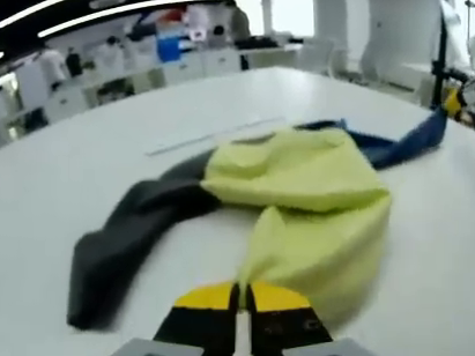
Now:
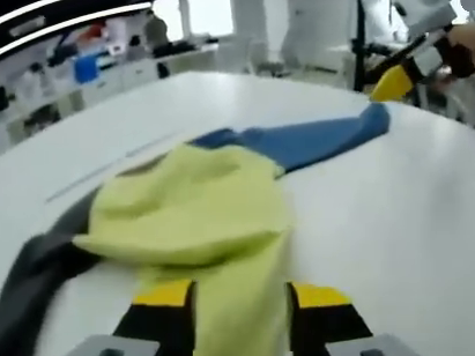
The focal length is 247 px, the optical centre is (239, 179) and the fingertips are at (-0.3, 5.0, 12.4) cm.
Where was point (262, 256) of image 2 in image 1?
[370, 210]
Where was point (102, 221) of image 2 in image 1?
[217, 175]
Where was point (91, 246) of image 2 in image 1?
[219, 190]
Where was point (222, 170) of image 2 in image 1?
[327, 147]
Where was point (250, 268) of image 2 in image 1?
[358, 223]
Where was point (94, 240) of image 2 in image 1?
[223, 185]
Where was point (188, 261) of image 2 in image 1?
[310, 207]
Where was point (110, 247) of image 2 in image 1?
[239, 191]
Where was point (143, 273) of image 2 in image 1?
[266, 215]
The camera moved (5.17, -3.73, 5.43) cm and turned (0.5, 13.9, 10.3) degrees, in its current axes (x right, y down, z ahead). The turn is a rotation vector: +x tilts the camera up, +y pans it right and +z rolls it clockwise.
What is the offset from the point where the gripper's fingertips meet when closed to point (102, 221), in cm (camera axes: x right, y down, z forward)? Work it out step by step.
In image 1: (217, 175)
Lens distortion: too large to triangulate
Estimated depth: about 24.6 cm
Right of the camera: about -15.6 cm
Down from the camera: about 4.7 cm
Offset = (right, down, depth) - fingertips = (-15.6, 4.7, 24.6) - (-0.3, 5.0, 12.4) = (-15.3, -0.3, 12.2) cm
Between the fingers? no
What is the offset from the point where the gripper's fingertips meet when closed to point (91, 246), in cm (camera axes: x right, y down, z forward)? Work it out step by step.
In image 1: (219, 190)
Lens distortion: too large to triangulate
Estimated depth: about 19.1 cm
Right of the camera: about -13.5 cm
Down from the camera: about 6.2 cm
Offset = (right, down, depth) - fingertips = (-13.5, 6.2, 19.1) - (-0.3, 5.0, 12.4) = (-13.2, 1.2, 6.7) cm
Between the fingers? no
